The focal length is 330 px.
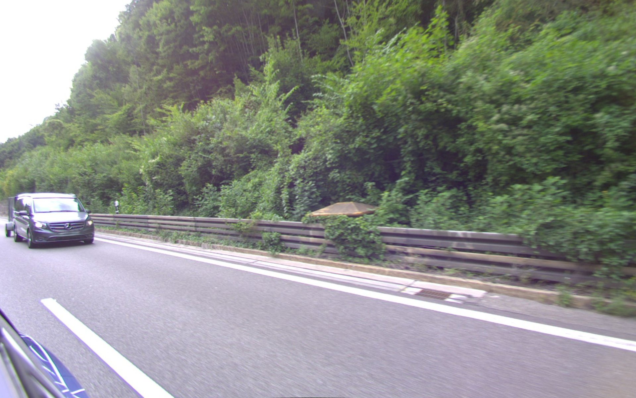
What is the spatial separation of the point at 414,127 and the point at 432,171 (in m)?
1.25

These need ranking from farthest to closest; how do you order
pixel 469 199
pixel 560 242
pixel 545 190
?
pixel 469 199
pixel 545 190
pixel 560 242

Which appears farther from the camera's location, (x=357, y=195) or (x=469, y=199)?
(x=357, y=195)

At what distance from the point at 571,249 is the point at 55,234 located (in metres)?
16.3

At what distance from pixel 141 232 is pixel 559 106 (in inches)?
584

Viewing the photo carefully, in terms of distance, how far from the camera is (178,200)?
16.0m

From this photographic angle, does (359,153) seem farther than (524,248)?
Yes

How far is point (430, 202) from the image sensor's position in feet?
22.9

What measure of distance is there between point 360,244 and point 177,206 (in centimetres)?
1229

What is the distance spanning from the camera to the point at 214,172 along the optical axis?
1363 cm

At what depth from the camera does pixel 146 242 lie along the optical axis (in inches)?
512

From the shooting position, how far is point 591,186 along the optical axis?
6272 millimetres

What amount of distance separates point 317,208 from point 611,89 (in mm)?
6513

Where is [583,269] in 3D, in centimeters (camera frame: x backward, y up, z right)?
(-466, -98, 381)

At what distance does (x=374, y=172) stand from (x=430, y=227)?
9.43 ft

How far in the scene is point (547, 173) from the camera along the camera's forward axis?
6.12 m

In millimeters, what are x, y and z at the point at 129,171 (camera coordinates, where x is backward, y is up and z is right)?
(-20359, 1596, -11304)

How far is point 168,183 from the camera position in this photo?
15261mm

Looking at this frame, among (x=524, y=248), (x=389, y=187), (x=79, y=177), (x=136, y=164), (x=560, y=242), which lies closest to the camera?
(x=560, y=242)

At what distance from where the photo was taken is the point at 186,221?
39.7 feet

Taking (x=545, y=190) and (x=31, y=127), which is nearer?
(x=545, y=190)

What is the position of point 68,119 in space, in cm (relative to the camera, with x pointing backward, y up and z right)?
(-5592, 1291, -4137)

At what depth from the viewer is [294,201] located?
9775mm
